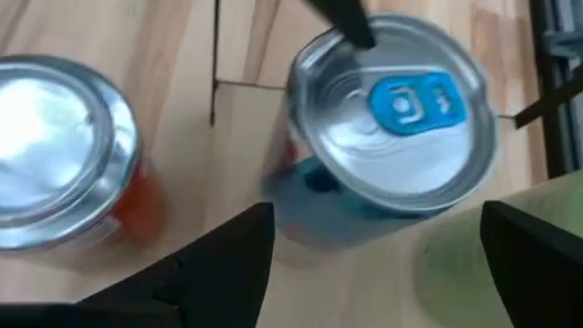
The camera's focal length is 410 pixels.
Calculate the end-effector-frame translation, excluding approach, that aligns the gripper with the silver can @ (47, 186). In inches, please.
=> left: 3.9 and up: 0.0
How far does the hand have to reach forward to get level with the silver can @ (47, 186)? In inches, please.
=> 0.6
